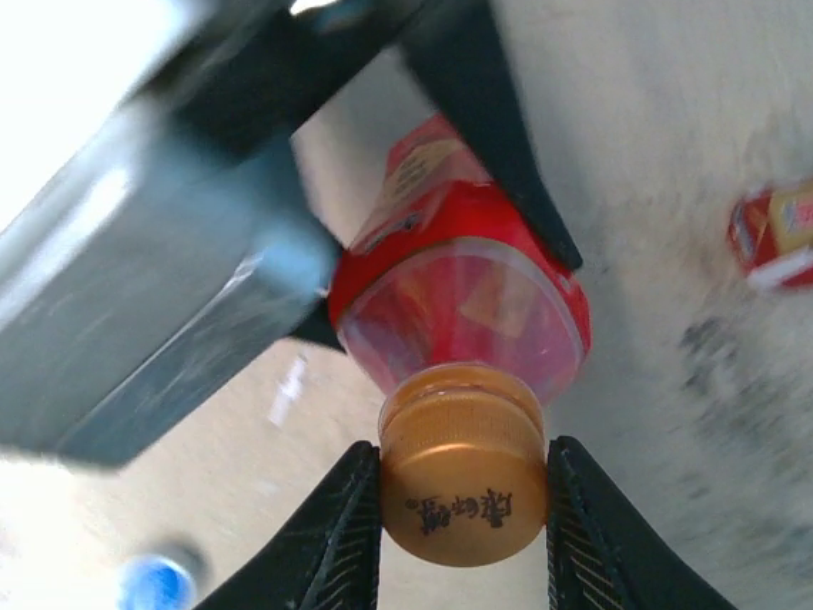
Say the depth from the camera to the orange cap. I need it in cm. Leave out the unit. 8.5
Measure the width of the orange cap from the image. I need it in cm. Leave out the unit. 2.5
